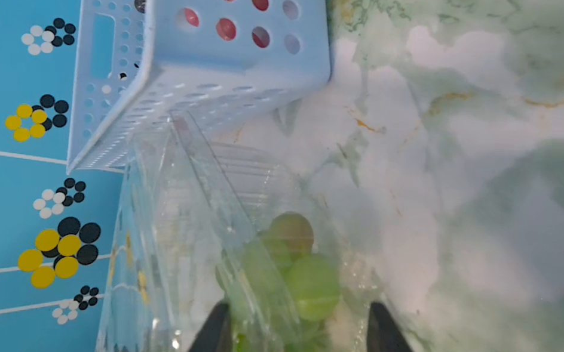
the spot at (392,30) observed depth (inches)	5.7
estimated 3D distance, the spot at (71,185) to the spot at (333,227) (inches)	20.1
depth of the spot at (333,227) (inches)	6.8
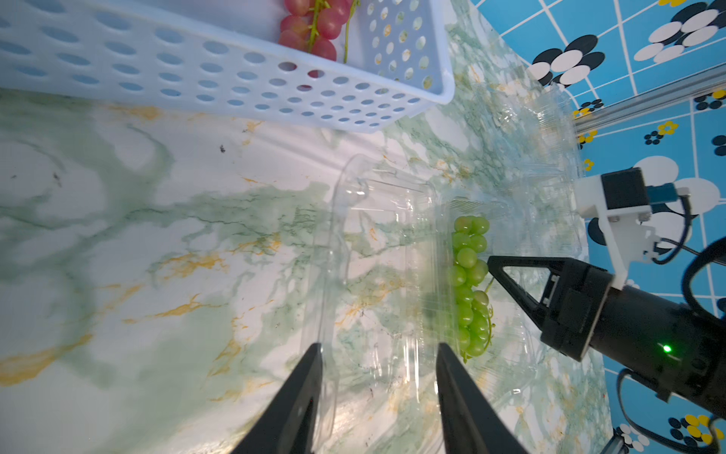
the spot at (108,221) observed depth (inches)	5.0
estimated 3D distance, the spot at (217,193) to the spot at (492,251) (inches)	13.0
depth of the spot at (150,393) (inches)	5.1
